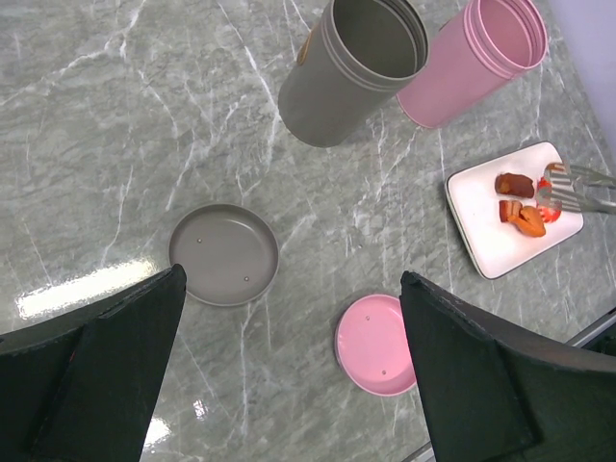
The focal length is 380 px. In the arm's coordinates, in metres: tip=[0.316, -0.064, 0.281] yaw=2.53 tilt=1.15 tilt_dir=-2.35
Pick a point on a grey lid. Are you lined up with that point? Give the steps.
Grey lid: pixel (225, 247)
Spot straight below the gripper: (215, 304)
Offset right in the image ~ 0.012 m
Offset up in the image ~ 0.062 m
Image right, in the arm's axes = (cos(yaw), sin(yaw)) = (cos(2.53), sin(2.53)) = (-0.819, 0.574)
Image up, in the arm's axes = (-sin(yaw), cos(yaw)) = (-0.574, -0.819)
Move = offset right * image right + offset up * image up = 0.012 * (-0.819, 0.574) + 0.062 * (-0.574, -0.819) = (-0.045, -0.044) m
Goal = tip + move = (0.316, -0.064) + (-0.045, -0.044) = (0.271, -0.108) m
Distance to move = sqrt((-0.045)**2 + (-0.044)**2) = 0.063 m
Lined up (within 0.02 m)? 0.063 >= 0.02, so no
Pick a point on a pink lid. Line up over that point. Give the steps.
Pink lid: pixel (372, 353)
Spot straight below the gripper: (215, 304)
Offset right in the image ~ 0.190 m
Offset up in the image ~ -0.050 m
Image right, in the arm's axes = (cos(yaw), sin(yaw)) = (cos(2.53), sin(2.53)) = (-0.819, 0.574)
Image up, in the arm's axes = (-sin(yaw), cos(yaw)) = (-0.574, -0.819)
Move = offset right * image right + offset up * image up = 0.190 * (-0.819, 0.574) + (-0.050) * (-0.574, -0.819) = (-0.127, 0.150) m
Goal = tip + move = (0.316, -0.064) + (-0.127, 0.150) = (0.189, 0.086) m
Distance to move = sqrt((-0.127)**2 + 0.150**2) = 0.197 m
Lined up to begin with (within 0.02 m)? 0.197 >= 0.02, so no
